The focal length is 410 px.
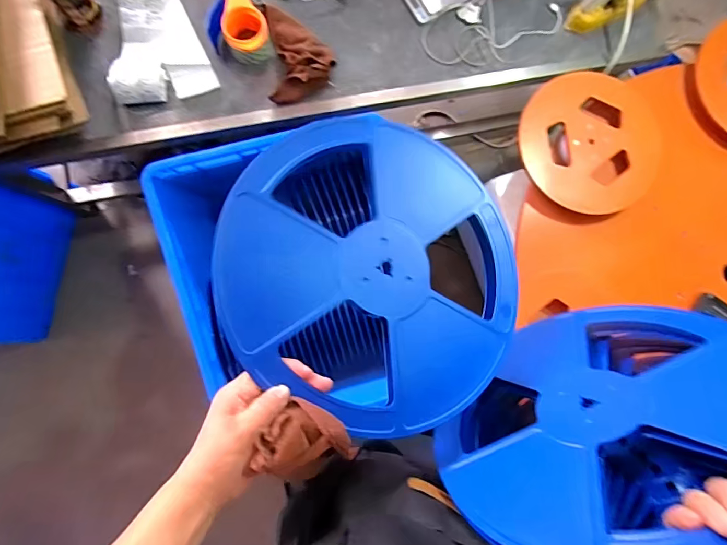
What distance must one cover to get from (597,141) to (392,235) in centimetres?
58.3

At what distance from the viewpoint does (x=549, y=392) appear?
442mm

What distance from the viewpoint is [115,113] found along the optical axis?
81.4 cm

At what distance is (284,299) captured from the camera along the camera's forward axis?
38.4 centimetres

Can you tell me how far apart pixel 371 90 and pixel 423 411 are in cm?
68.8

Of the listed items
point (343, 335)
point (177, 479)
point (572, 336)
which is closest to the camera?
point (177, 479)

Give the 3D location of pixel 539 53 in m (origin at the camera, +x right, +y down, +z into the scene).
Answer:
(0.366, -0.456, 0.846)

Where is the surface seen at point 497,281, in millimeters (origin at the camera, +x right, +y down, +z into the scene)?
(152, 10, 458)

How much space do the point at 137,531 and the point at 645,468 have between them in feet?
1.481

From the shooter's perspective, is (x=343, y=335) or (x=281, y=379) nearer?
(x=281, y=379)

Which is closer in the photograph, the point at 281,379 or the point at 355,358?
the point at 281,379

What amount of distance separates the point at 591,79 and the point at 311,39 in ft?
1.802

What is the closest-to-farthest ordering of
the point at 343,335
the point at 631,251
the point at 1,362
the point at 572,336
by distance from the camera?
the point at 343,335 < the point at 572,336 < the point at 631,251 < the point at 1,362

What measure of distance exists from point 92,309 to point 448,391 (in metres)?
1.319

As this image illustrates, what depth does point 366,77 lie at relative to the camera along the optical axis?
0.854 m

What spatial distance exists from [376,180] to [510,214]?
554mm

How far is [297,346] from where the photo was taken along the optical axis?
1.294 feet

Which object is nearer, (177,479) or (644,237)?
(177,479)

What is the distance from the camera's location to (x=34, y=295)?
1.098 metres

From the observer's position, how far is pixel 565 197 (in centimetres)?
77.2

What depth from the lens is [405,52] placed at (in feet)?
2.804

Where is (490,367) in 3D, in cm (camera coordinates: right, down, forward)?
(13.8, 10.4, 44.3)

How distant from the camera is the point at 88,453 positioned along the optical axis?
4.774 ft
